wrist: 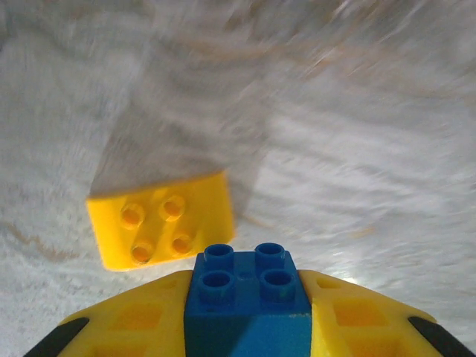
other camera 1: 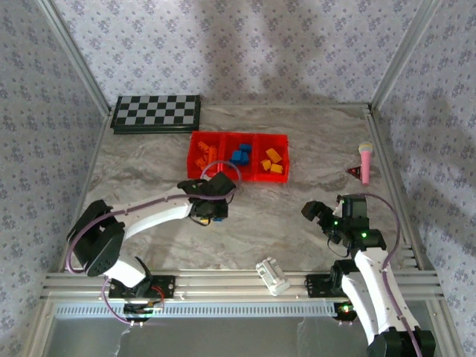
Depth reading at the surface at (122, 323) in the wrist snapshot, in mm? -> 61 mm
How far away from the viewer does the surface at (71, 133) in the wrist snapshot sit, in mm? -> 128 mm
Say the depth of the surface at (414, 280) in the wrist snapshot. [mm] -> 162 mm
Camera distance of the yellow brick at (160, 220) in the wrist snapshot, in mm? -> 115 mm
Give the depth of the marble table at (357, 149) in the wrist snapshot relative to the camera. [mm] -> 145 mm
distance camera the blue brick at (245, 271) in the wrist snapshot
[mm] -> 83 mm
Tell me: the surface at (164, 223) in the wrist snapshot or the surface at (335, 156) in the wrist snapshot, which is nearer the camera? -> the surface at (164, 223) in the wrist snapshot
